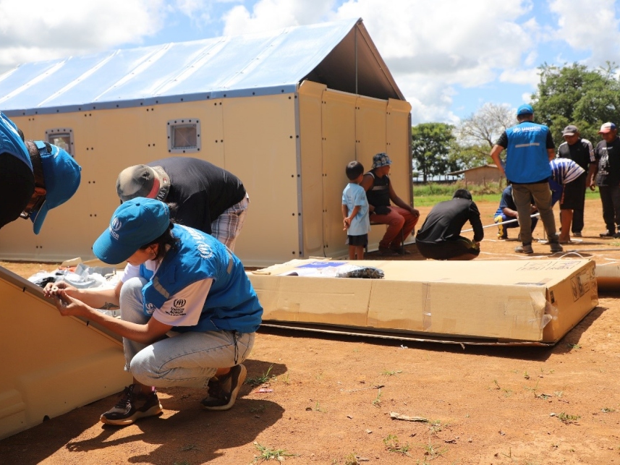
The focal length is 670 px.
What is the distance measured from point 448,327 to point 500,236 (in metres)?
6.68

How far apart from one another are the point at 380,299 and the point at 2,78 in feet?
30.2

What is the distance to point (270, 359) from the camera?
4449 millimetres

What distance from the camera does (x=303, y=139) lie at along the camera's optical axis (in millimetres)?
8172

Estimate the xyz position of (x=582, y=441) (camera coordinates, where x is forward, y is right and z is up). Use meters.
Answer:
(2.85, 1.15, -0.88)

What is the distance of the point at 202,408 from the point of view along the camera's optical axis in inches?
136

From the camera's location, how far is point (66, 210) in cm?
964

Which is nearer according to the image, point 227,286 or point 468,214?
point 227,286

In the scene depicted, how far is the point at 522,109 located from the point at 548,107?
37.5m

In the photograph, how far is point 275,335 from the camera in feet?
17.0

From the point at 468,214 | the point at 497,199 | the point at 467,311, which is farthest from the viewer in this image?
the point at 497,199

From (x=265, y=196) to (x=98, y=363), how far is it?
4.88 m

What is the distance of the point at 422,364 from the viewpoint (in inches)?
164

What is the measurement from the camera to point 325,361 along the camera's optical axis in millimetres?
4323

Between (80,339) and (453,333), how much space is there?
2361mm

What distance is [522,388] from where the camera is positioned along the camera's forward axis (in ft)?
11.8

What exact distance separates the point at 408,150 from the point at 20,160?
359 inches

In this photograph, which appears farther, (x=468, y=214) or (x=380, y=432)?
(x=468, y=214)

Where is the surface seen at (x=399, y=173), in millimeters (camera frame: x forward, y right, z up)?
(10697, 1426, 932)

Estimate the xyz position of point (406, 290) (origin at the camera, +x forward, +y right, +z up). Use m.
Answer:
(4.60, 0.66, -0.40)

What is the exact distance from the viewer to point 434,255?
288 inches

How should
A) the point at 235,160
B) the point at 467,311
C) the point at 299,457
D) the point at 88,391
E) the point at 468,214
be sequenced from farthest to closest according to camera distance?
1. the point at 235,160
2. the point at 468,214
3. the point at 467,311
4. the point at 88,391
5. the point at 299,457
